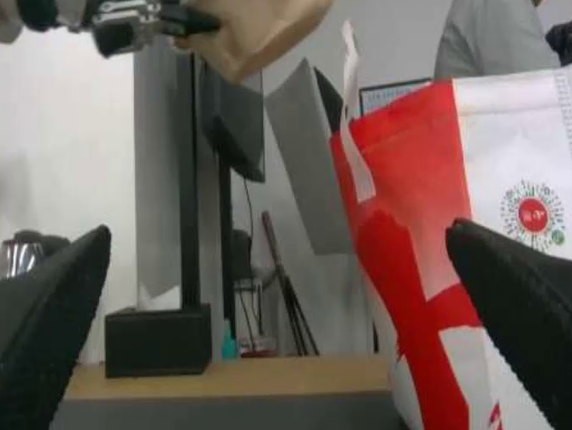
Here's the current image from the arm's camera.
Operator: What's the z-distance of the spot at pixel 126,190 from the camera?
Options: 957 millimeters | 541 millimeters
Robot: 957 millimeters
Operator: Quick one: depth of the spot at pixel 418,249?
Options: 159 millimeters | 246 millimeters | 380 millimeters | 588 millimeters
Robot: 380 millimeters
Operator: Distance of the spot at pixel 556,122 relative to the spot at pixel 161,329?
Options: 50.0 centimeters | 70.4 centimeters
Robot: 70.4 centimeters
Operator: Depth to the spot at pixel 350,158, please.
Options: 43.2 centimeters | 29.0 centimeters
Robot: 43.2 centimeters
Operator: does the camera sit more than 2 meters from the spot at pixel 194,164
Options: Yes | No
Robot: No
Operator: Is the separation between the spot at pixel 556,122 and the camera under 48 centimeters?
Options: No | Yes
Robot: Yes
